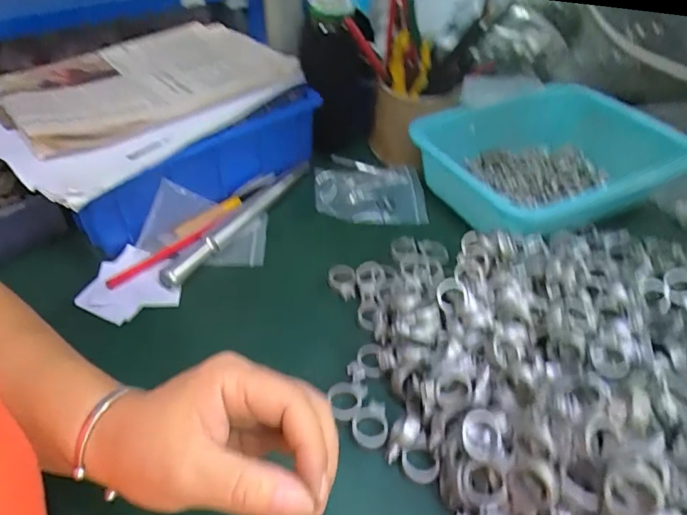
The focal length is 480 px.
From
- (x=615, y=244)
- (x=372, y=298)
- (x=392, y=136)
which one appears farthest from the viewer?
(x=392, y=136)

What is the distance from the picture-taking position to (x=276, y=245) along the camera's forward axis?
0.525 meters

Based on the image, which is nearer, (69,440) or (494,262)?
(69,440)

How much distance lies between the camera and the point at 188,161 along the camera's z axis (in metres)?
0.503

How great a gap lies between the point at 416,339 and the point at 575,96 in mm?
410

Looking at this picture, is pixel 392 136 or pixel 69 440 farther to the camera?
pixel 392 136

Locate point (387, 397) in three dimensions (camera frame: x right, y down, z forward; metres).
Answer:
(0.033, 0.105, 0.365)

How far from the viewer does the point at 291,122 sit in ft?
1.821

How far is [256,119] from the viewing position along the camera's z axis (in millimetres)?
526

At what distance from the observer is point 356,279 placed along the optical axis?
44.8 cm

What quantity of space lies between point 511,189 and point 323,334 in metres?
0.259

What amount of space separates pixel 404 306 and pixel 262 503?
22.5 centimetres

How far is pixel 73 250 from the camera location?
1.576ft

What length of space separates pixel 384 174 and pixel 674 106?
15.47 inches

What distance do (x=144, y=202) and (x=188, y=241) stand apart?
63 millimetres

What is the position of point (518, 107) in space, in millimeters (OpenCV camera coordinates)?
(212, -183, 599)

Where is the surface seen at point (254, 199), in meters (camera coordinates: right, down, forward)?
(-0.098, -0.063, 0.526)

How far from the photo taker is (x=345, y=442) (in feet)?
1.111

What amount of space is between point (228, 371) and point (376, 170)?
433 millimetres

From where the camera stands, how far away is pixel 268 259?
0.505m

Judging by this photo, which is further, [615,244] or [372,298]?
[615,244]

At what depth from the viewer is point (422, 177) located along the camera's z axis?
0.544 m

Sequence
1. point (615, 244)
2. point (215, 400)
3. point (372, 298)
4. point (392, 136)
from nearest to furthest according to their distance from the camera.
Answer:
point (215, 400)
point (372, 298)
point (615, 244)
point (392, 136)
